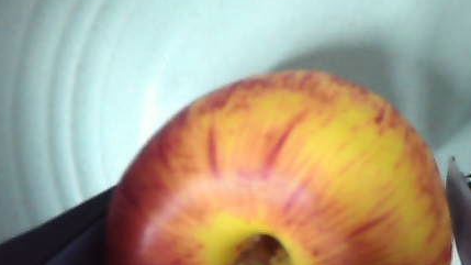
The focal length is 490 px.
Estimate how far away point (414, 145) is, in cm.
9.2
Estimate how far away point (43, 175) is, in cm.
14.9
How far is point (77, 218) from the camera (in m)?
0.100
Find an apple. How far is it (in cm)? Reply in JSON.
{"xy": [287, 197], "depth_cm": 8.1}
